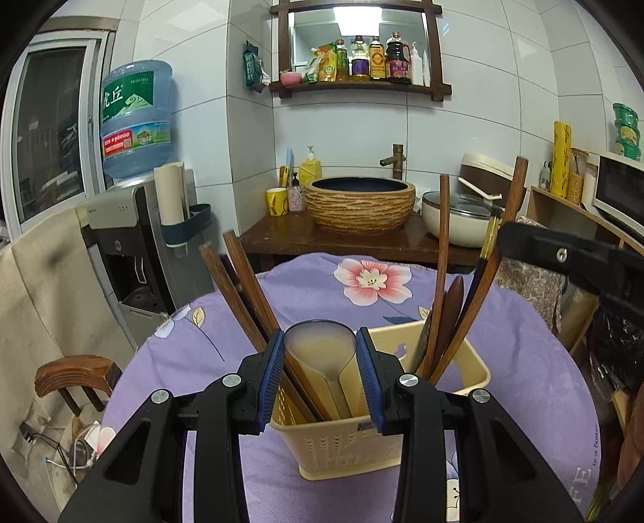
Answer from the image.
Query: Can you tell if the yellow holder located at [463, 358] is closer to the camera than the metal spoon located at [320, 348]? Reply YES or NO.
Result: NO
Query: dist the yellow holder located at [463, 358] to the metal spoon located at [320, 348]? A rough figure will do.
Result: 115 millimeters
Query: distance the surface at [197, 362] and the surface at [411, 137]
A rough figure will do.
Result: 1088 millimeters
